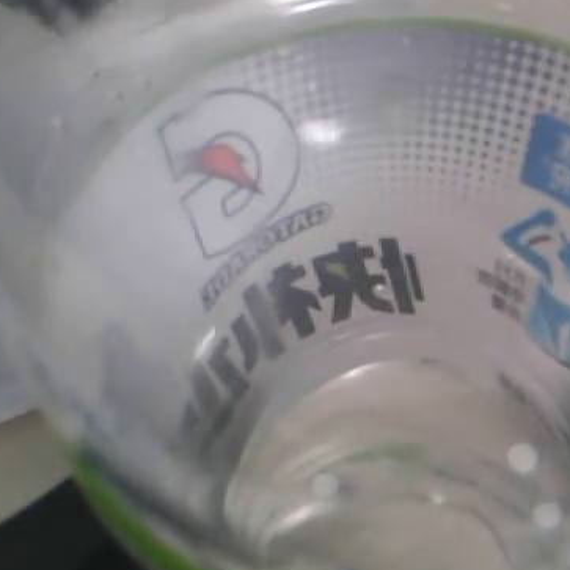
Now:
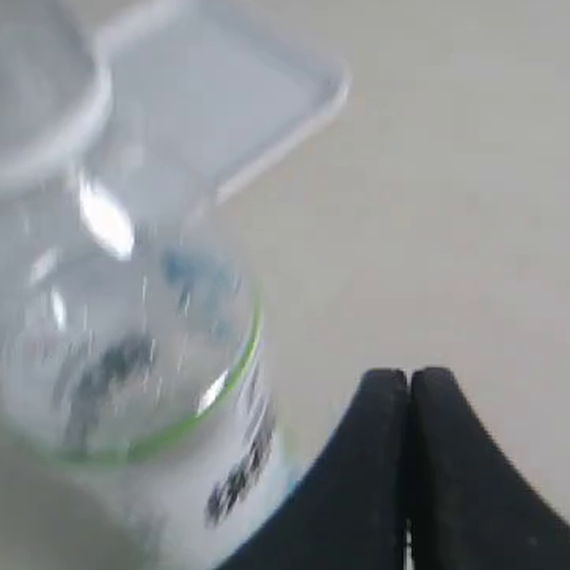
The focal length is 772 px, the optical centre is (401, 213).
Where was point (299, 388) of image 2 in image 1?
out of view
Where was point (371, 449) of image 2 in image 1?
on the gripper
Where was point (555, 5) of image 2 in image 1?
out of view
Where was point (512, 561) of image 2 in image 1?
on the gripper
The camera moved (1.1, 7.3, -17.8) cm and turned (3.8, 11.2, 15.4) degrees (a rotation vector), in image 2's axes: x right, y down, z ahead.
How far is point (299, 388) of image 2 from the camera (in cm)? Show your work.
In image 1: out of view, so can't triangulate
Estimated depth ≈ 36.0 cm
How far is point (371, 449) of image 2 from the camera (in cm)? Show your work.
In image 1: it moves with the camera, so can't triangulate
Estimated depth ≈ 8.6 cm
